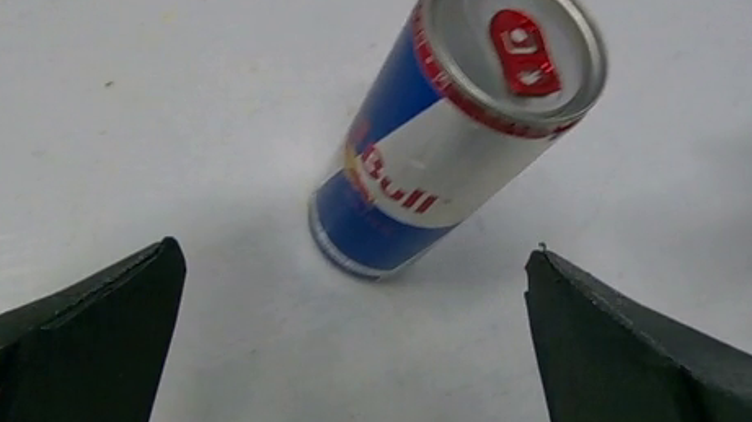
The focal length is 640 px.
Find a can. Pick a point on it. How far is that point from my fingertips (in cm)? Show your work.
Where the fingertips would meet: pixel (352, 260), depth ≈ 14.9 cm
Can: pixel (495, 67), depth ≈ 15.4 cm
Forward = object depth - fingertip depth = 15.4 - 14.9 = 0.5 cm
Right of the fingertips ≈ 3.4 cm
Down from the fingertips ≈ -4.6 cm
Straight-line distance = sqrt(forward^2 + right^2 + down^2) = sqrt(0.5^2 + 3.4^2 + (-4.6)^2) = 5.7 cm
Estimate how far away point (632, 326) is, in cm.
9.5
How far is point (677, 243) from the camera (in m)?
0.324
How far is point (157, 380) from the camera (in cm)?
13.3
